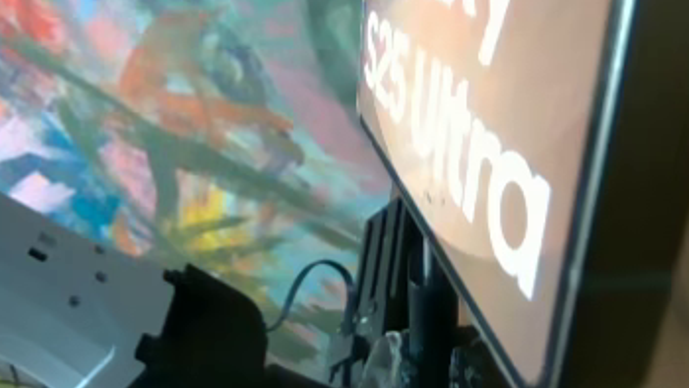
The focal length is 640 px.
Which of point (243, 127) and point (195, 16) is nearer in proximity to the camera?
point (195, 16)

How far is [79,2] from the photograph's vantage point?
0.92 metres

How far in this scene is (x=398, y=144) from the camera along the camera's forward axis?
0.08 meters

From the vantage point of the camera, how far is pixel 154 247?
133.9 centimetres

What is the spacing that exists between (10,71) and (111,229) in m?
0.38

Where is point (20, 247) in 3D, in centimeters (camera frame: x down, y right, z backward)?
(2.3, -14.4, -30.5)

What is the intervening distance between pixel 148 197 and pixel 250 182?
0.22 metres

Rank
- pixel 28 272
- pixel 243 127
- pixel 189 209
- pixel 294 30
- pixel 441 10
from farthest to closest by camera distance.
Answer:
1. pixel 189 209
2. pixel 243 127
3. pixel 294 30
4. pixel 28 272
5. pixel 441 10

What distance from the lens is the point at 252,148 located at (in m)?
1.07

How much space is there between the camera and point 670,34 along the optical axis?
0.113ft

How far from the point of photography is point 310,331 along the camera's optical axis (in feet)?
4.71

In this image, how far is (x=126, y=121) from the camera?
3.550 feet

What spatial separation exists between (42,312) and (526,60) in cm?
30.0

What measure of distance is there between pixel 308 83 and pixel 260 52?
8.1 centimetres

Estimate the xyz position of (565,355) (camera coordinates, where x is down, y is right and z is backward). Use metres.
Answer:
(0.011, 0.015, -0.043)

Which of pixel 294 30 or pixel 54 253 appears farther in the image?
pixel 294 30

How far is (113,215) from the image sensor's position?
1284 millimetres

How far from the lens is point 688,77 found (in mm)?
35

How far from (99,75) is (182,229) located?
1.199ft

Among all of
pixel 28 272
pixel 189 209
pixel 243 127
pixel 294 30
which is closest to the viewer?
pixel 28 272

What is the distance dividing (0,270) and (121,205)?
1.00 meters

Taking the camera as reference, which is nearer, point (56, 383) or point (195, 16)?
point (56, 383)

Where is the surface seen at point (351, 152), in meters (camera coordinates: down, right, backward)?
(-0.067, 0.014, -1.026)
